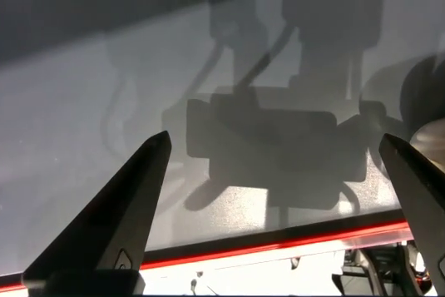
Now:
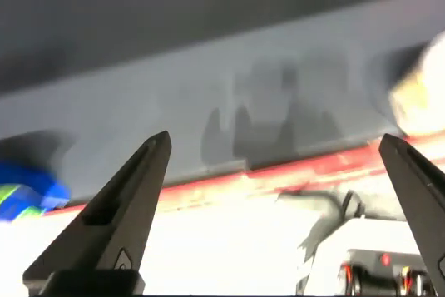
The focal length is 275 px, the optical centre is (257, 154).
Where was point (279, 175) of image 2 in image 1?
[244, 259]
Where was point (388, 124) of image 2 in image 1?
hidden
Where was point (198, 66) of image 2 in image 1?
[97, 84]
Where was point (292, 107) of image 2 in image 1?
[259, 156]
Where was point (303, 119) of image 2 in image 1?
[277, 176]
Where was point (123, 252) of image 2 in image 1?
on the gripper
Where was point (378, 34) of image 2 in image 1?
[422, 12]
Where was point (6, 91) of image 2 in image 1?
out of view
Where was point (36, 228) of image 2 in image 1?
out of view
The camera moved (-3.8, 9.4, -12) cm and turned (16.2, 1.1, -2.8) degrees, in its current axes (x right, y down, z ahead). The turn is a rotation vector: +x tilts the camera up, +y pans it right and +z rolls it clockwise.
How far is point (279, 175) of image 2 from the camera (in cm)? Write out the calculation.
Match in image 1: (244, 259)
Lens distortion: small
With the camera's turn undone = (244, 259) rotated by (-16.2, -1.1, 2.8) degrees = (228, 361)
Disparity in y = 361 - 175 = 186 px
Pixels from centre = 361 - 154 = 207 px
Depth = (focal length × move down - pixels from centre × move ahead) / disparity = (275 × 9.4 - 207 × (-12)) / 186 = (2585 - (-2484)) / 186 = 5069 / 186 = 27.3 cm
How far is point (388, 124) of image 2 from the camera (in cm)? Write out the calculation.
Match in image 1: hidden, so can't triangulate
Depth ≈ 26.2 cm
